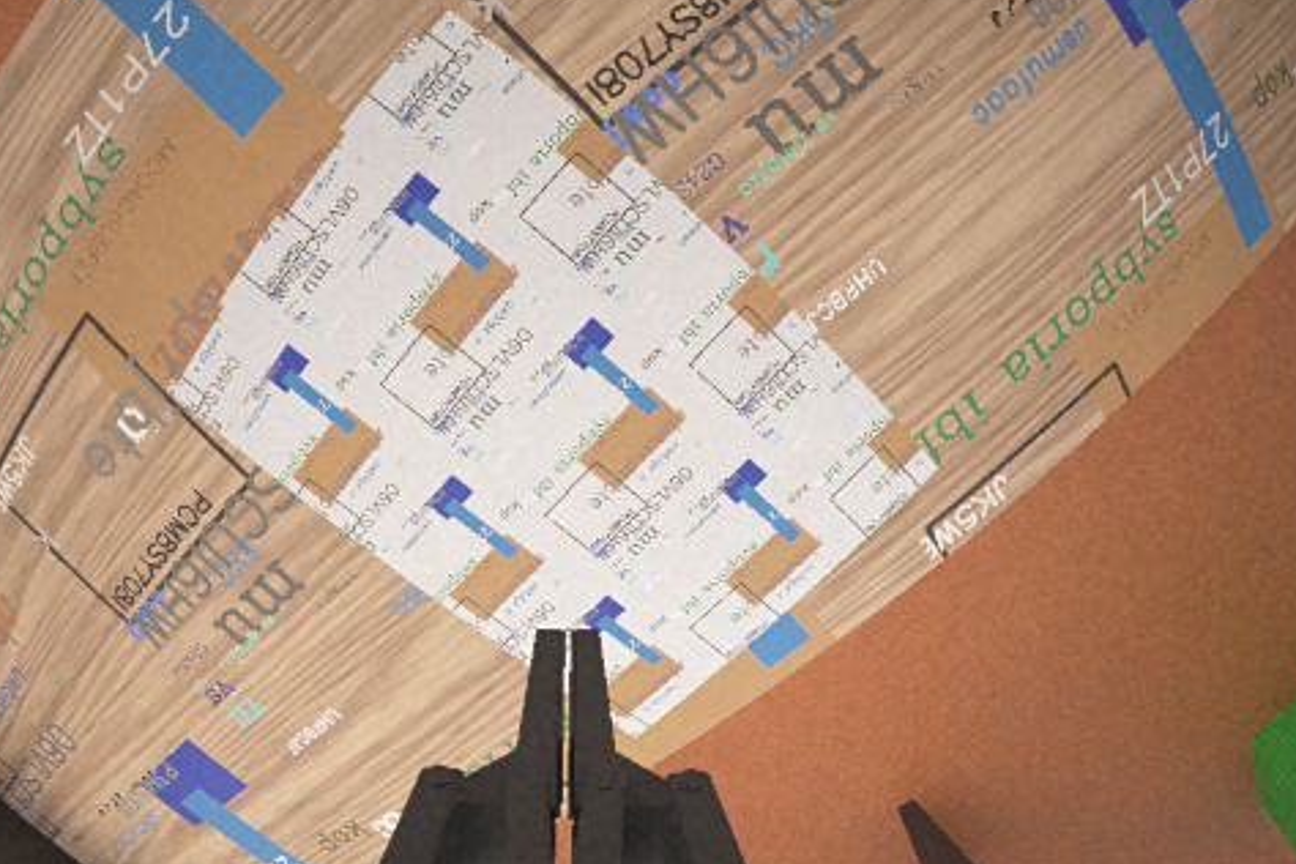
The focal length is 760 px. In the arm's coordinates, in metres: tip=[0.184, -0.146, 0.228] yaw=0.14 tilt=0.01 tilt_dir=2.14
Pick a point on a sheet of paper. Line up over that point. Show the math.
Sheet of paper: pixel (542, 381)
Going straight down, the gripper lands at: (572, 432)
Gap right in the image ≈ -0.012 m
Gap up in the image ≈ 0.023 m
Image right, in the arm's axes = (cos(yaw), sin(yaw)) = (cos(0.14), sin(0.14)) = (0.990, 0.140)
Image up, in the arm's axes = (-sin(yaw), cos(yaw)) = (-0.140, 0.990)
Move = gap right · image right + gap up · image up = -0.012 · (0.990, 0.140) + 0.023 · (-0.140, 0.990) = (-0.015, 0.021) m
New position = tip + move = (0.184, -0.146) + (-0.015, 0.021) = (0.169, -0.125) m
Length of the move = √((-0.015)² + 0.021²) = 0.026 m
Lined up before moving (within 0.02 m)? 0.026 ≥ 0.02, so no
